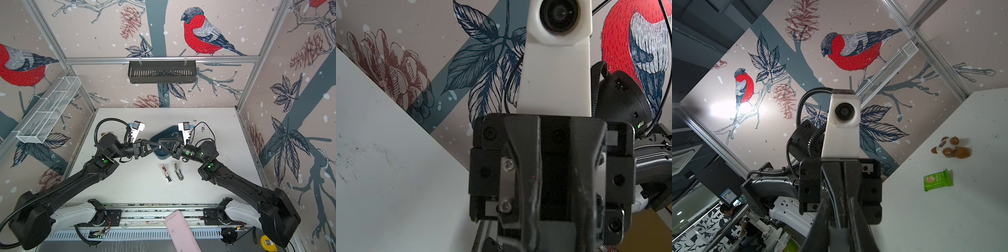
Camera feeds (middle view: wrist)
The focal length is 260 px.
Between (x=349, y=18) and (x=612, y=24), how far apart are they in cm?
63.2

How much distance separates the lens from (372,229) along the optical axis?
44.1 centimetres

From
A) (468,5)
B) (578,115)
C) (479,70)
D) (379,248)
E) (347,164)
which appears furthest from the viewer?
(479,70)

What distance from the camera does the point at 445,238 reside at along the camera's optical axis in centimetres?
52.6

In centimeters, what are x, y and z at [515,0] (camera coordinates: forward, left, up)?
(59.9, -2.9, 26.8)

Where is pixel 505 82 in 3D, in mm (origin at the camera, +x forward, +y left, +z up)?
(678, -8, 106)

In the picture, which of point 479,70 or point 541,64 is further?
point 479,70

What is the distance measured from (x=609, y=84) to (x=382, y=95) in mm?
576

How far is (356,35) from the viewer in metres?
0.70

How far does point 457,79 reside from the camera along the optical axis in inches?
27.48

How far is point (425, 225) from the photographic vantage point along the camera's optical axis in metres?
0.52

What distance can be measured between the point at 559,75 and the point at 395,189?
17.75 inches

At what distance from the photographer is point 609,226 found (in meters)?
0.15

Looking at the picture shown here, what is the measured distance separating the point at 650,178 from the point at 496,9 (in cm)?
47.1

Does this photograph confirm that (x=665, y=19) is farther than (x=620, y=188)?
Yes

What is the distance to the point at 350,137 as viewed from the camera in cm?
52.3

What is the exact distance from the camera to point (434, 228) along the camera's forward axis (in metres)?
0.52

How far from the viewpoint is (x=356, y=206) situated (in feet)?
1.47

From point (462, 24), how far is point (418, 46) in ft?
0.42

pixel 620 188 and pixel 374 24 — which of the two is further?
pixel 374 24

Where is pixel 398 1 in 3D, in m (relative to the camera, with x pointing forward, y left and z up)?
(0.650, 0.243, 0.276)

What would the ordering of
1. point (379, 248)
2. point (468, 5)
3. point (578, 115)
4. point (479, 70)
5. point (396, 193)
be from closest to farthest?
point (578, 115) < point (379, 248) < point (396, 193) < point (468, 5) < point (479, 70)
